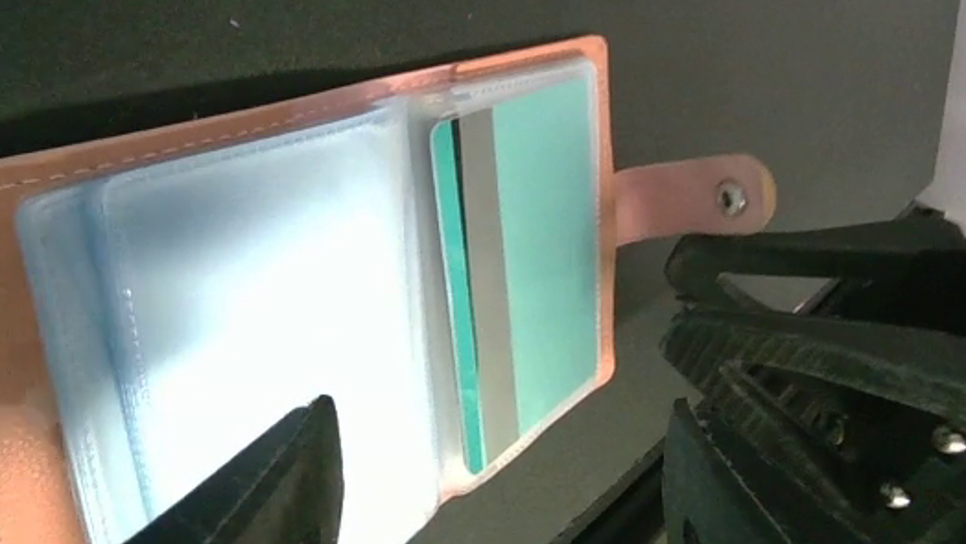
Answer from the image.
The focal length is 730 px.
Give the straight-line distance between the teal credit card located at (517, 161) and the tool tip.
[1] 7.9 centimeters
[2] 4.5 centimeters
[1]
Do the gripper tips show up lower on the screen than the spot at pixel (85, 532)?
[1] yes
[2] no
[2]
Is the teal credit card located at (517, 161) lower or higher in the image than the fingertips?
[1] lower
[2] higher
[2]
